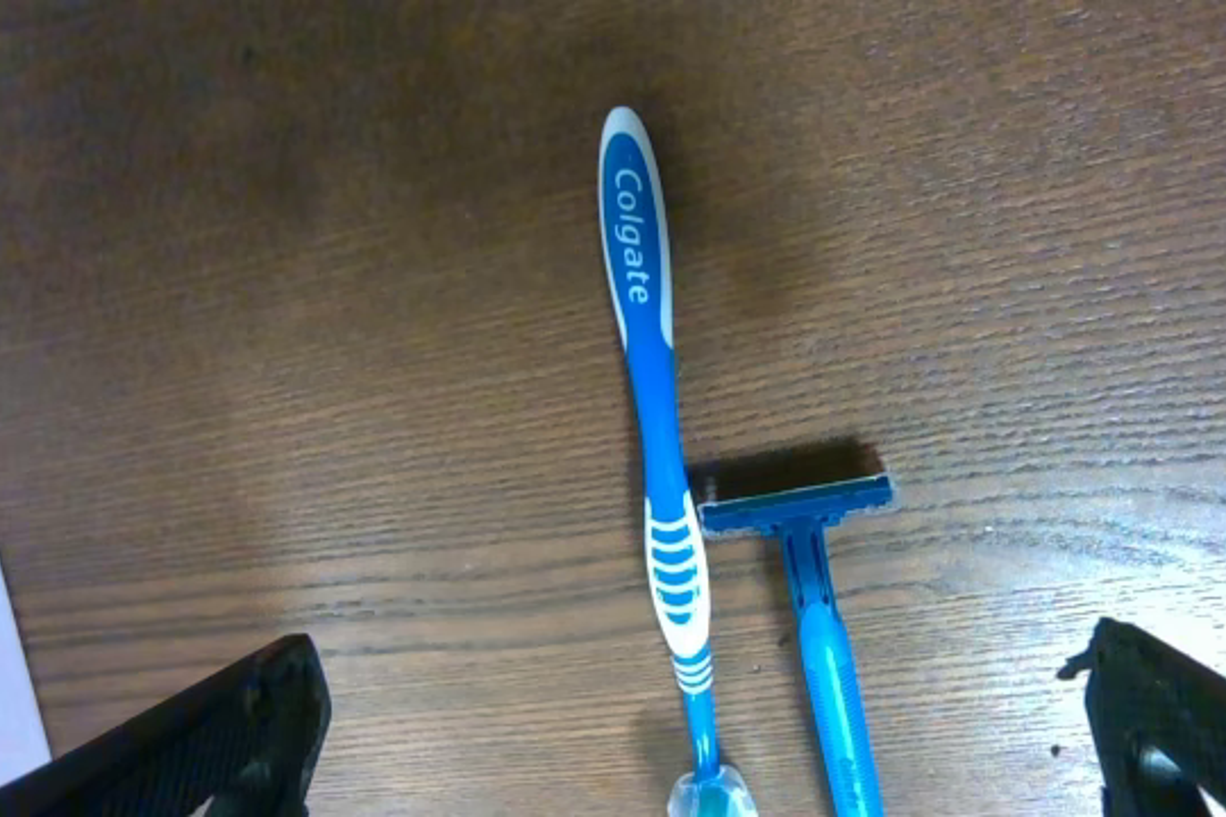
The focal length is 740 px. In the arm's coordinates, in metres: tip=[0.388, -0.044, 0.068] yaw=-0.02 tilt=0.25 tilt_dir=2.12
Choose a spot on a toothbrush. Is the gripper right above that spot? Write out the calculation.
Toothbrush: pixel (679, 593)
Spot straight below the gripper: (719, 502)
Offset right in the image ≈ -0.009 m
Offset up in the image ≈ -0.020 m
Image right, in the arm's axes = (cos(yaw), sin(yaw)) = (cos(-0.02), sin(-0.02)) = (1.000, -0.020)
Image up, in the arm's axes = (-sin(yaw), cos(yaw)) = (0.020, 1.000)
Move = offset right × image right + offset up × image up = -0.009 × (1.000, -0.020) + (-0.020) × (0.020, 1.000) = (-0.009, -0.020) m
Goal = tip + move = (0.388, -0.044) + (-0.009, -0.020) = (0.379, -0.064) m
Length of the move = √((-0.009)² + (-0.020)²) = 0.022 m
Lined up (within 0.02 m)? 0.022 ≥ 0.02, so no
